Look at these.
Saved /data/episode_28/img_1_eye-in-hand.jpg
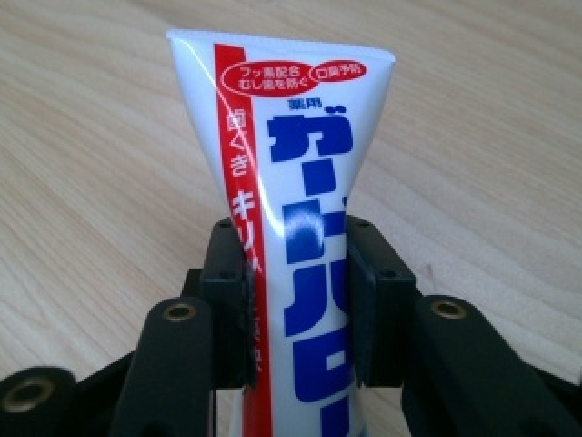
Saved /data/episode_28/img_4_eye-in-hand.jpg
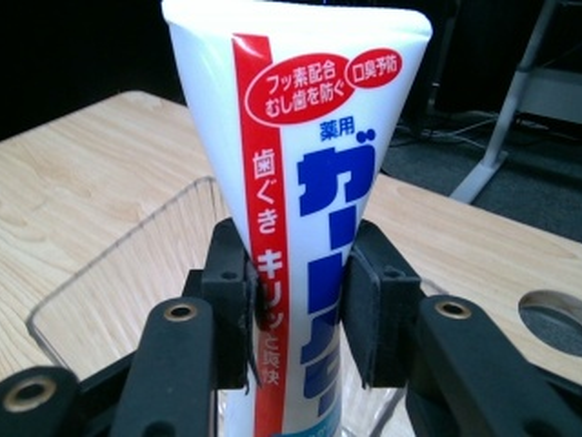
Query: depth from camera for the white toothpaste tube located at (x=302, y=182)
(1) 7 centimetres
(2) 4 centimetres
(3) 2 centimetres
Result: (1)
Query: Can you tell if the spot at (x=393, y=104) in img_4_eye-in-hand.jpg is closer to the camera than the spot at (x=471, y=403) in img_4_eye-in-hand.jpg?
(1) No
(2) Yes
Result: (1)
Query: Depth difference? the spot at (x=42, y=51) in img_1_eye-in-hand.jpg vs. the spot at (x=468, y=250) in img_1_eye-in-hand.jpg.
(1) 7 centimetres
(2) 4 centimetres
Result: (2)
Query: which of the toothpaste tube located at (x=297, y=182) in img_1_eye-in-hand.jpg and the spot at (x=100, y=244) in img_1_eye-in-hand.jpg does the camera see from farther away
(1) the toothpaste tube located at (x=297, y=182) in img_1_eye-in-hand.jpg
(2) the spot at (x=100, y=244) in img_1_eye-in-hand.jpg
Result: (2)
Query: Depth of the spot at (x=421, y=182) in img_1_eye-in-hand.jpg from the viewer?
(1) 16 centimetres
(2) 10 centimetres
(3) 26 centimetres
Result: (1)
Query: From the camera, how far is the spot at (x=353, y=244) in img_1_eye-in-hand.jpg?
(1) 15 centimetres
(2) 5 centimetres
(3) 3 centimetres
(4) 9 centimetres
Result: (4)
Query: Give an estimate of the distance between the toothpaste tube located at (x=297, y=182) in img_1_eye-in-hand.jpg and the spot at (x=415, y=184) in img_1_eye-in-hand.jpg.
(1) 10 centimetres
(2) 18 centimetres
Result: (1)
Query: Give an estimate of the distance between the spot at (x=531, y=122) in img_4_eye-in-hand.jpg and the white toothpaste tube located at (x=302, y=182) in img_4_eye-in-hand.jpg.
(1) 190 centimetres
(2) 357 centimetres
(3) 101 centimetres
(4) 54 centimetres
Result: (1)
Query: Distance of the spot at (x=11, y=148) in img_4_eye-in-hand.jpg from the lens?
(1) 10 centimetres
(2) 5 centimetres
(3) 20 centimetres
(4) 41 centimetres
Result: (4)
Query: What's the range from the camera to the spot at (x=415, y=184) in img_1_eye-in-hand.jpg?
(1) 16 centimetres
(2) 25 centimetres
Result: (1)
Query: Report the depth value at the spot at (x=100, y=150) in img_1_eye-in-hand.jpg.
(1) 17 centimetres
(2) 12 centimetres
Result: (1)
